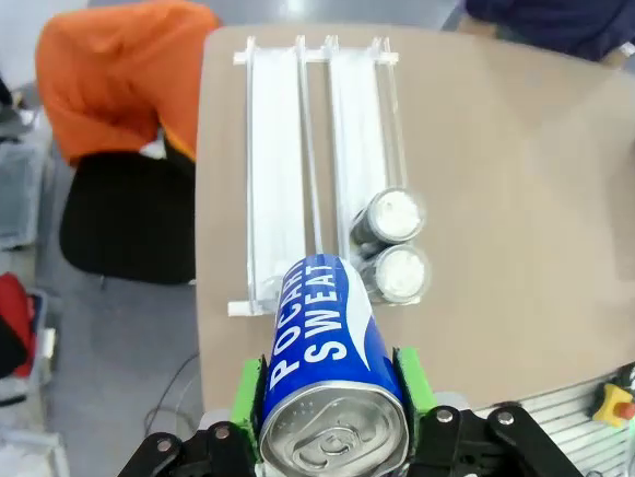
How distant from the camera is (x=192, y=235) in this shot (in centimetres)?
101.0

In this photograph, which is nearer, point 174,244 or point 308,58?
point 308,58

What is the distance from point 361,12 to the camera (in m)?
1.596

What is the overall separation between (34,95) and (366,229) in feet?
5.800

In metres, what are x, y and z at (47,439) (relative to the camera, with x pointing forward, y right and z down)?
(1.171, -1.088, 0.778)

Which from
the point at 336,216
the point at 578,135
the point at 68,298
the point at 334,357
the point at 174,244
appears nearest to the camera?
the point at 334,357

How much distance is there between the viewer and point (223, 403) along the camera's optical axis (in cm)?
46.7

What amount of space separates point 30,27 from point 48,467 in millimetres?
2056

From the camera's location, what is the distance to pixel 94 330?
4.283ft

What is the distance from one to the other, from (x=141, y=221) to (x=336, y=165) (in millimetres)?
680

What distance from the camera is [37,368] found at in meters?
1.121

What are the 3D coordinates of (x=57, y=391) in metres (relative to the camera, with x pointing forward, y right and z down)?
(1.238, -1.030, 0.580)

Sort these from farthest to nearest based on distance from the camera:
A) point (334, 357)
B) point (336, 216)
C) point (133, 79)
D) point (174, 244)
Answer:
point (174, 244)
point (133, 79)
point (336, 216)
point (334, 357)

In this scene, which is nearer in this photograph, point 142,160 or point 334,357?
point 334,357

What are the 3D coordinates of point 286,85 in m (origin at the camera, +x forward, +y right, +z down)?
(0.548, -0.045, -0.223)

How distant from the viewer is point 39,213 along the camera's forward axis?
135.9 centimetres

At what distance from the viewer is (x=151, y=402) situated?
1272 millimetres

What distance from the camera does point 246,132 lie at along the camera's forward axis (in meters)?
0.533

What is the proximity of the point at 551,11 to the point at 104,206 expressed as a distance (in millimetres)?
1156

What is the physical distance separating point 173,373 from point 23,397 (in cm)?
66.2

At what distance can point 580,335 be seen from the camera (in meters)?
0.527

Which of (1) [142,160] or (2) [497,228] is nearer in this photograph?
(2) [497,228]

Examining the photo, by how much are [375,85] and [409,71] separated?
0.067m
